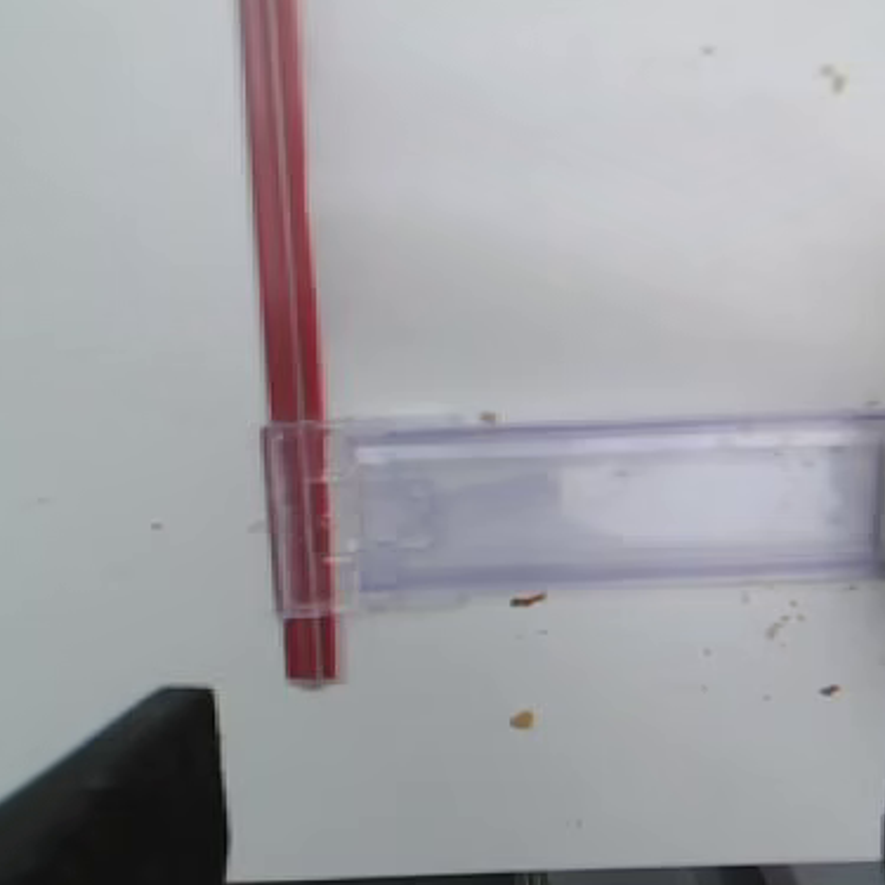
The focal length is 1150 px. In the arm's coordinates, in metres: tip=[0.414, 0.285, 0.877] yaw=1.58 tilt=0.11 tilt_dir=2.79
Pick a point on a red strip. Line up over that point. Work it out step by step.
Red strip: at (272, 34)
Where the gripper would land: (527, 484)
Offset right in the picture ≈ -0.045 m
Offset up in the picture ≈ 0.083 m
Picture right, in the arm's axes = (cos(yaw), sin(yaw)) = (cos(1.58), sin(1.58)) = (-0.009, 1.000)
Picture up, in the arm's axes = (-sin(yaw), cos(yaw)) = (-1.000, -0.009)
Move = offset right * picture right + offset up * picture up = -0.045 * (-0.009, 1.000) + 0.083 * (-1.000, -0.009) = (-0.083, -0.046) m
Goal = tip + move = (0.414, 0.285) + (-0.083, -0.046) = (0.331, 0.239) m
Length of the move = sqrt((-0.083)^2 + (-0.046)^2) = 0.095 m
Lined up already (within 0.02 m)? 0.095 >= 0.02, so no
